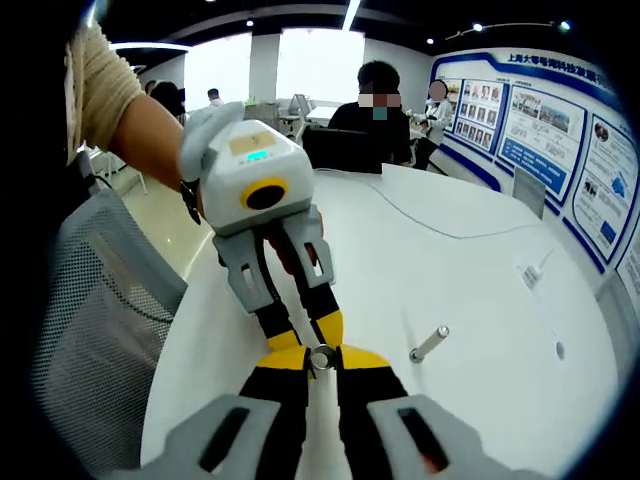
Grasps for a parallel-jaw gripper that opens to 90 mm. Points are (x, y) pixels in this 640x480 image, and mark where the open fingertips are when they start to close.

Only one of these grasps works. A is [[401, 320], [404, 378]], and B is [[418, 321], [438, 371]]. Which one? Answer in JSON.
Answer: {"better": "B", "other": "misses"}

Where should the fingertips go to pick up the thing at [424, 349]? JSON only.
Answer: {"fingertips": [[417, 324], [438, 368]]}

